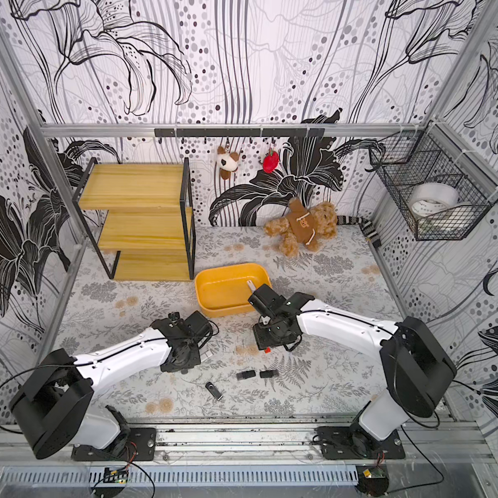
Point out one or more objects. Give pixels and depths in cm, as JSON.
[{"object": "black usb drive clear cap", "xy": [242, 375], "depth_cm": 86.0}, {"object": "black silver swivel usb drive", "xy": [216, 394], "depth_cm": 82.5}, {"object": "wooden shelf with black frame", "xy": [149, 207], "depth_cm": 80.7}, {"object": "striped black white object", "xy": [367, 227], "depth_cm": 123.1}, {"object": "brown teddy bear", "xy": [304, 226], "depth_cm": 113.3}, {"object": "black connector box", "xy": [373, 479], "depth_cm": 72.5}]
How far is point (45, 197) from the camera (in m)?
1.003
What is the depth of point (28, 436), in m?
0.429
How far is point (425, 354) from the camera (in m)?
0.493
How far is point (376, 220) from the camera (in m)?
1.211
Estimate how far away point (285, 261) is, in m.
1.133
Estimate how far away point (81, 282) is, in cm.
107.5
